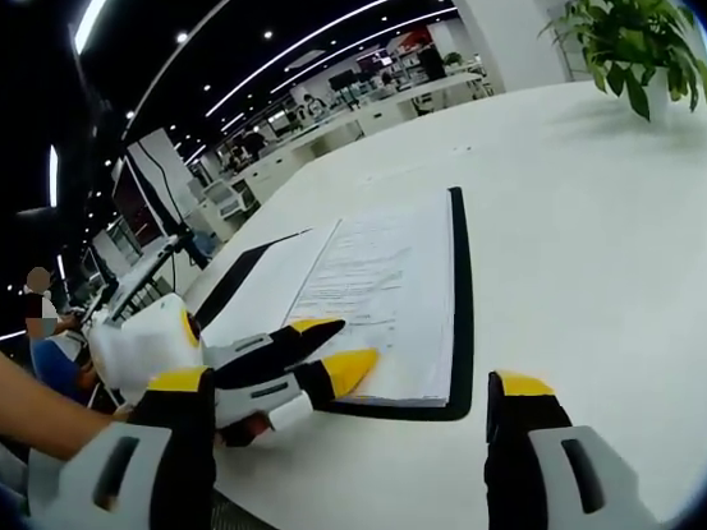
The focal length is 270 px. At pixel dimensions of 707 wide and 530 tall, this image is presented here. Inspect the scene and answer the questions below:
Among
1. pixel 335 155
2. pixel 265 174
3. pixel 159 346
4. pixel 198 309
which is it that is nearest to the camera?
pixel 159 346

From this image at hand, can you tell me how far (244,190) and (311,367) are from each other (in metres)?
3.463

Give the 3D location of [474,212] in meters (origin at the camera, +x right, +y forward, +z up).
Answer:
(0.150, 0.304, 0.064)

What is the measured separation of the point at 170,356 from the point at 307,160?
2964 millimetres

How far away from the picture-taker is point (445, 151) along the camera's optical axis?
1.679 ft

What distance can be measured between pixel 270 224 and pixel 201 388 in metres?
0.642

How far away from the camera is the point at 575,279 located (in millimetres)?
168

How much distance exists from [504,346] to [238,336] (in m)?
0.306

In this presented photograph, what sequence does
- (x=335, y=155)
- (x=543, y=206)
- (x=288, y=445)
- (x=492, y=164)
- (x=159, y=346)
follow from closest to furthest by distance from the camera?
(x=159, y=346), (x=288, y=445), (x=543, y=206), (x=492, y=164), (x=335, y=155)

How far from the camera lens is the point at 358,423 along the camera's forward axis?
0.572 feet

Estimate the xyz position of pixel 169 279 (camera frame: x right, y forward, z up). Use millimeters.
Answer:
(-1434, 1754, -118)

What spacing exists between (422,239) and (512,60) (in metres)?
2.700

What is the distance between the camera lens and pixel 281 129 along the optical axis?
17.496 ft

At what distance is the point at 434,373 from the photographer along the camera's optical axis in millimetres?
169

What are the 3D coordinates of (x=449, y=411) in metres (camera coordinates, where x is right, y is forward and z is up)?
(0.063, 0.150, -0.096)

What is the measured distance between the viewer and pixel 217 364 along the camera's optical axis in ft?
0.617

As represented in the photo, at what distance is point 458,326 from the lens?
0.198 metres

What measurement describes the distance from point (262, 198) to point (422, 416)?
3.093m

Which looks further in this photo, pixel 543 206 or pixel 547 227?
pixel 543 206

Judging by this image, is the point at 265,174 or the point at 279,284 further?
the point at 265,174

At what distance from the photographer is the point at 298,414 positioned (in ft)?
0.515

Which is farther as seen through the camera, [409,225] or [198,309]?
[198,309]

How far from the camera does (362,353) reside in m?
0.199
